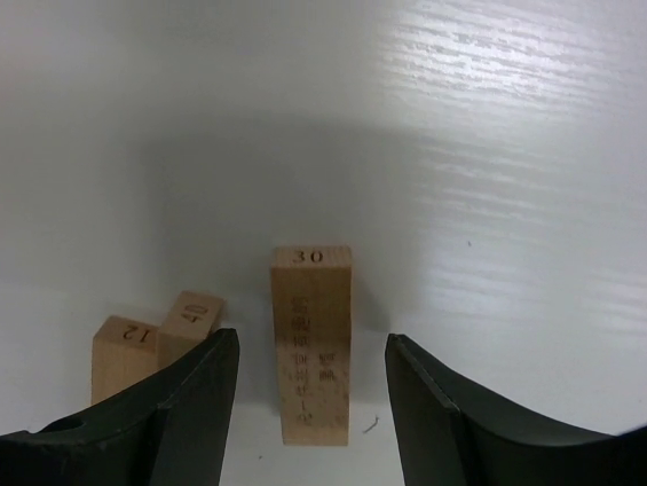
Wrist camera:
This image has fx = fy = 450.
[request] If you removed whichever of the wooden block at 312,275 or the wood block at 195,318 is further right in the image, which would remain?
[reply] The wood block.
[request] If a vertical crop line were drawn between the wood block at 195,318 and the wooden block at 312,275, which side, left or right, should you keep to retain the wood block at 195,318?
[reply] Left.
